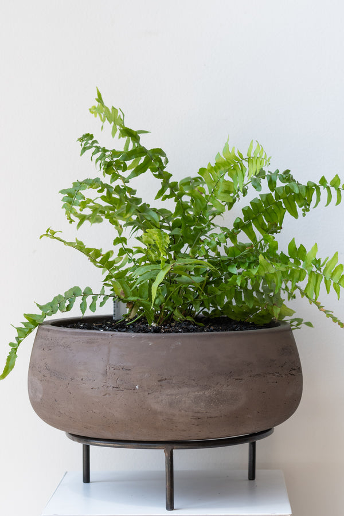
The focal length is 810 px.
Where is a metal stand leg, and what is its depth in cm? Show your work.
Position in the image: (169, 479)
Edge pixels: (168, 448), (170, 510)
Size in pixels = √((170 - 168)² + (510 - 448)²) = 62 px
True size ≈ 8.1 cm
Distance from the camera = focal length × true size / size in pixels = 810 × 8.1 / 62 = 105.8 cm
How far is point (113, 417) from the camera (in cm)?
98.7
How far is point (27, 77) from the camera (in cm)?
132.1
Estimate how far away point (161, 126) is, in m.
1.315
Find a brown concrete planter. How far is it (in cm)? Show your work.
Position in the image: (164, 381)
Edge pixels: (28, 381), (301, 383)
Size in pixels = √((301 - 28)² + (383 - 381)²) = 273 px
True size ≈ 33.6 cm
Distance from the camera = focal length × true size / size in pixels = 810 × 33.6 / 273 = 99.7 cm
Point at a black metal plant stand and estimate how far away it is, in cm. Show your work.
Position in the image: (169, 452)
Edge pixels: (83, 456), (255, 450)
Size in pixels = √((255 - 83)² + (456 - 450)²) = 172 px
True size ≈ 22.1 cm
Distance from the camera = focal length × true size / size in pixels = 810 × 22.1 / 172 = 104.1 cm
